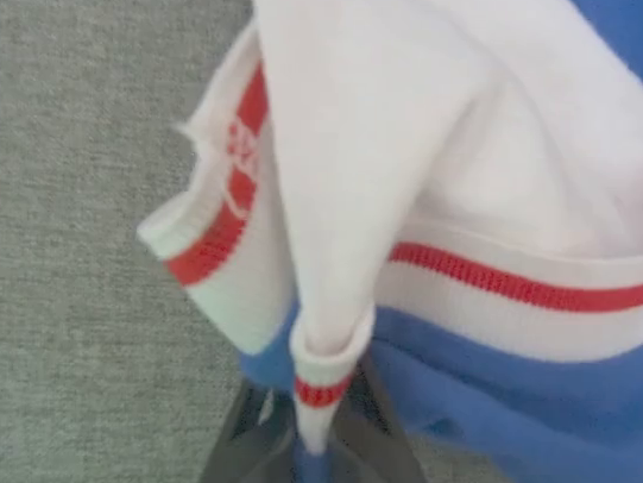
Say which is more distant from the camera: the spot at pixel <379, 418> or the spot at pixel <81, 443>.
spot at pixel <81, 443>
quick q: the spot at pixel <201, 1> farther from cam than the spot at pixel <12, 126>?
yes
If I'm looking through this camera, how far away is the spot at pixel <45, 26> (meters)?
0.134
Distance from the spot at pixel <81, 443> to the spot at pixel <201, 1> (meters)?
0.107
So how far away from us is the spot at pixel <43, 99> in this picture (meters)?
0.130
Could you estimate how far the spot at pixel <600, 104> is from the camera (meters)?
0.123
